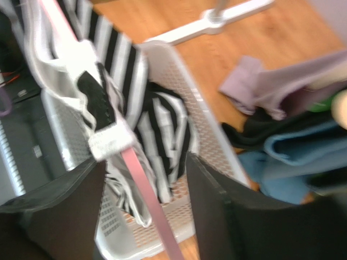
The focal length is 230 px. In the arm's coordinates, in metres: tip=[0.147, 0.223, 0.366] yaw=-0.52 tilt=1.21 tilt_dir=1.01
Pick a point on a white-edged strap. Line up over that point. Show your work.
White-edged strap: pixel (102, 113)
Spot straight below the gripper: (132, 191)
Gap right in the picture ≈ -0.026 m
Gap up in the picture ≈ 0.021 m
Picture right, in the arm's axes = (cos(yaw), sin(yaw)) = (cos(-0.52), sin(-0.52)) = (0.868, -0.497)
Picture up, in the arm's axes = (-sin(yaw), cos(yaw)) = (0.497, 0.868)
Move = gap right · picture right + gap up · picture up = -0.026 · (0.868, -0.497) + 0.021 · (0.497, 0.868) = (-0.012, 0.031) m
New position = tip + move = (0.147, 0.223) + (-0.012, 0.031) = (0.135, 0.254) m
Length of the move = √((-0.012)² + 0.031²) = 0.033 m
Lined up to begin with (within 0.02 m)? 0.033 ≥ 0.02, so no
